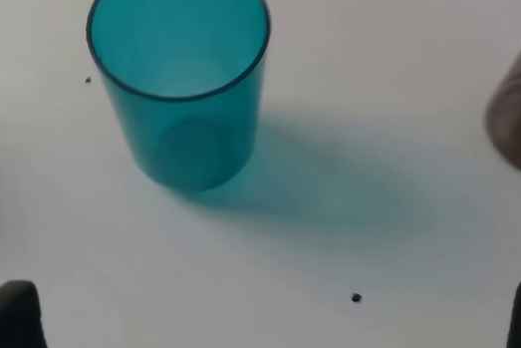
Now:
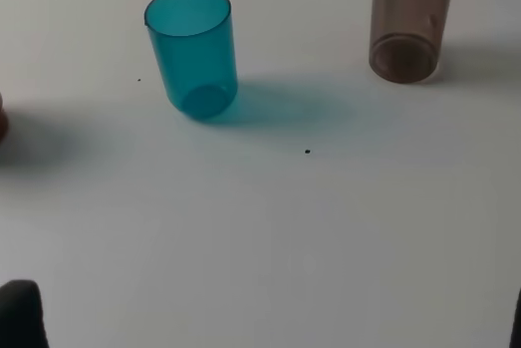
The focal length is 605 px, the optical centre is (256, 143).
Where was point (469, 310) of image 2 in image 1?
out of view
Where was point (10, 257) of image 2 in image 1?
out of view
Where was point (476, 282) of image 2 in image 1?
out of view
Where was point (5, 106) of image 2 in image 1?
out of view
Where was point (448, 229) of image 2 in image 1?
out of view
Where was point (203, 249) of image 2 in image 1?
out of view
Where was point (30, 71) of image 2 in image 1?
out of view
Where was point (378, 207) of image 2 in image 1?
out of view
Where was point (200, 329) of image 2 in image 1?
out of view
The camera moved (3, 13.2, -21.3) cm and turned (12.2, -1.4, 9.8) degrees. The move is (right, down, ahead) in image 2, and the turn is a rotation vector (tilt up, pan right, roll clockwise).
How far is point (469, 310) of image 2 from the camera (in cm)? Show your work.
Same point in image 1: out of view, so can't triangulate
Estimated depth ~ 36.7 cm
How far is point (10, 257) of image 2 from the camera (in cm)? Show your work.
Same point in image 1: out of view, so can't triangulate
Estimated depth ~ 41.1 cm
